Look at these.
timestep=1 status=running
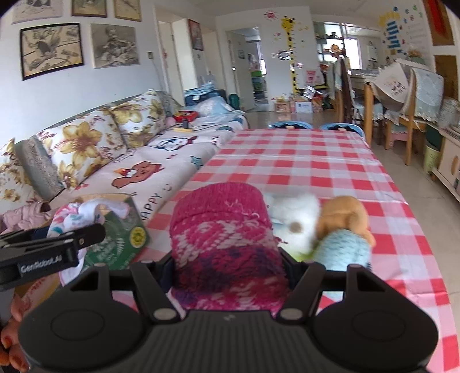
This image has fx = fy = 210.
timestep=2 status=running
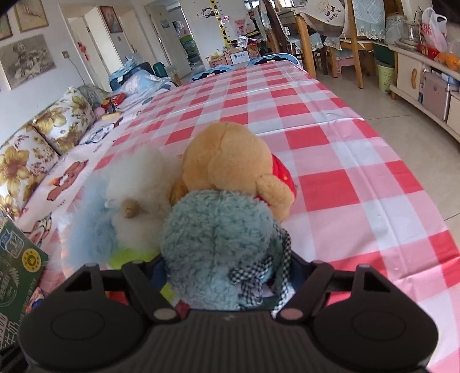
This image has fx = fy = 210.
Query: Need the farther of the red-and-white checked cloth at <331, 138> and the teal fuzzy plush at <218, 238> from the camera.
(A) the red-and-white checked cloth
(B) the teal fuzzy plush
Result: A
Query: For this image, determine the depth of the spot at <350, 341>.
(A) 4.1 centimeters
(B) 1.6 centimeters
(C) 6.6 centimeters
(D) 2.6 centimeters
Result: A
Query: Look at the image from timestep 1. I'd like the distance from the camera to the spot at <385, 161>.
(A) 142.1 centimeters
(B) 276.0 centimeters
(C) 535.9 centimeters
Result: A
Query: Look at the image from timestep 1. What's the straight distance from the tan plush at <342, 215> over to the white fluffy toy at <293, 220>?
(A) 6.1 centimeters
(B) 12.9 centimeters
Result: A
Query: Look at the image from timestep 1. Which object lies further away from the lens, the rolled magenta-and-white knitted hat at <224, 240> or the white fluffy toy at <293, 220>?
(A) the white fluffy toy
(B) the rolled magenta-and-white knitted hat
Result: A
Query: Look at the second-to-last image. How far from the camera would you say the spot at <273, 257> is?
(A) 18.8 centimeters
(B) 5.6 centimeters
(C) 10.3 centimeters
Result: C
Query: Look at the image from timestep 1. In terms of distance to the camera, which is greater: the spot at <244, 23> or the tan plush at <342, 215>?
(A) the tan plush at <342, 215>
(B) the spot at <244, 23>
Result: B
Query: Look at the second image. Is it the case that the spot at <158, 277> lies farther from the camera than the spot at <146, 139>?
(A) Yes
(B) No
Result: B
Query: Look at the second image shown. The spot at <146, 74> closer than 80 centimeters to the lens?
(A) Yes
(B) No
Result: B
